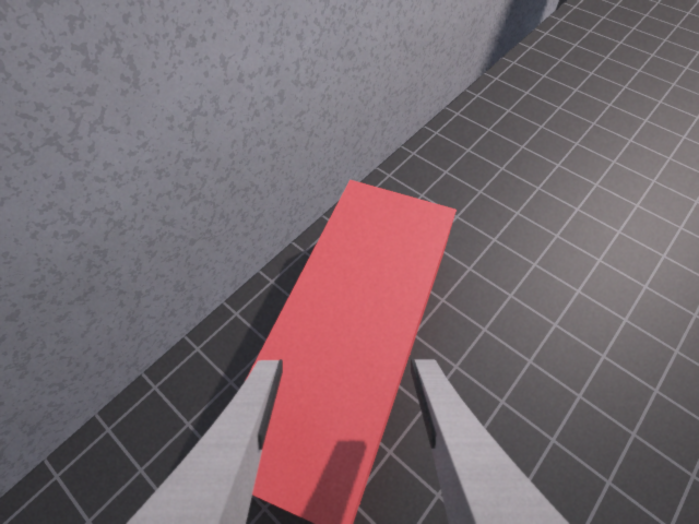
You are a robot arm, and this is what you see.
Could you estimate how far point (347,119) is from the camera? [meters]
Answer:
0.583 meters
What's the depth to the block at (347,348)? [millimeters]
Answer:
178 millimeters
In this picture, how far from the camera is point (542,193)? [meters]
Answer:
0.268 meters
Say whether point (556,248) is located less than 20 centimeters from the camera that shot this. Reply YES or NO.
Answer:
NO
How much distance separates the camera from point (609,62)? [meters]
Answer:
0.335 meters
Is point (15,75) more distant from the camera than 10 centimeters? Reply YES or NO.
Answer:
YES
